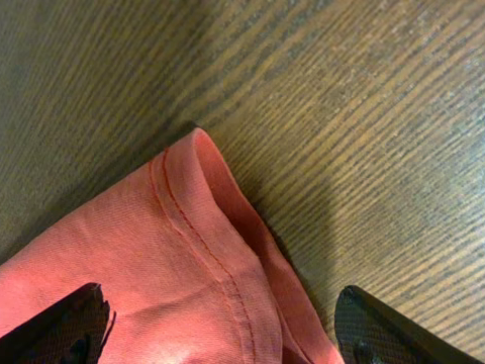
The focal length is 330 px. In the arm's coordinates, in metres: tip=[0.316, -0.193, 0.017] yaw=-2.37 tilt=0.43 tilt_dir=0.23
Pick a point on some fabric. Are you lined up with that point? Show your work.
Fabric: at (168, 239)
Going straight down, the gripper lands at: (239, 274)
Offset right in the image: about -0.025 m
Offset up in the image: about 0.010 m
Image right, in the arm's axes = (cos(yaw), sin(yaw)) = (cos(-2.37), sin(-2.37)) = (-0.717, -0.697)
Image up, in the arm's axes = (-sin(yaw), cos(yaw)) = (0.697, -0.717)
Move = offset right * image right + offset up * image up = -0.025 * (-0.717, -0.697) + 0.010 * (0.697, -0.717) = (0.025, 0.010) m
Goal = tip + move = (0.316, -0.193) + (0.025, 0.010) = (0.341, -0.183) m
Length of the move = sqrt(0.025^2 + 0.010^2) = 0.027 m
Lined up (within 0.02 m)? 0.027 >= 0.02, so no
